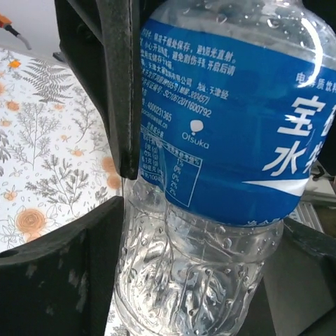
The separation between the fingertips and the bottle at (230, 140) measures 8.8 centimeters.
